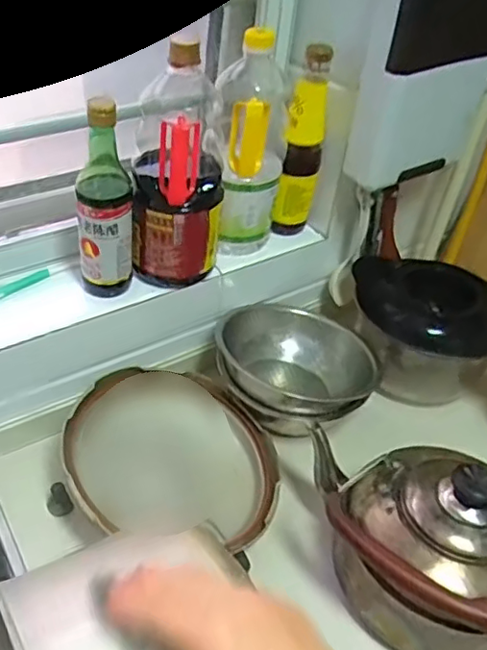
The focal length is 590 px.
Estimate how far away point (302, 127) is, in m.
0.807
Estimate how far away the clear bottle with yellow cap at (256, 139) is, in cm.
78.5
